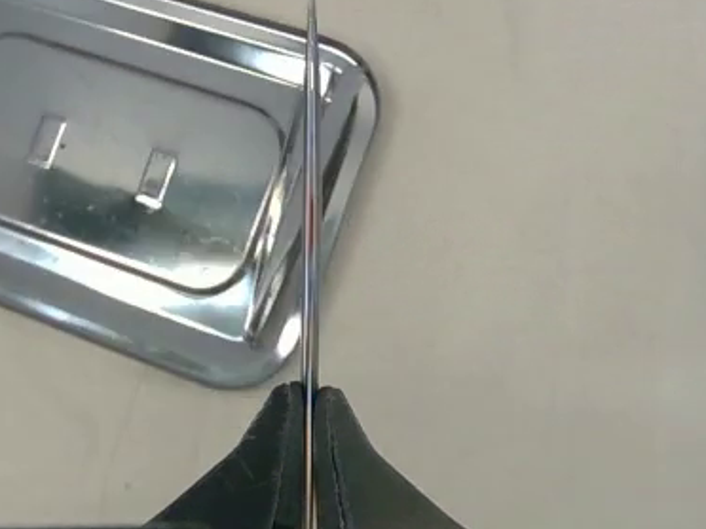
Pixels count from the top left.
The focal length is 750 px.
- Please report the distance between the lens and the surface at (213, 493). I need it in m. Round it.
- It's 0.09 meters away.
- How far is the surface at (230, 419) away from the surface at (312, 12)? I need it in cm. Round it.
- That's roughly 19 centimeters.
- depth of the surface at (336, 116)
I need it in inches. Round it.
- 13 inches.
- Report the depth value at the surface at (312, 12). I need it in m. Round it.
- Roughly 0.34 meters.
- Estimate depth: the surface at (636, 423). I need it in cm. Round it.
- I'd say 31 centimeters.
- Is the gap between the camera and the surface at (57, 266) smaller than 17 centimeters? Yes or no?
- no
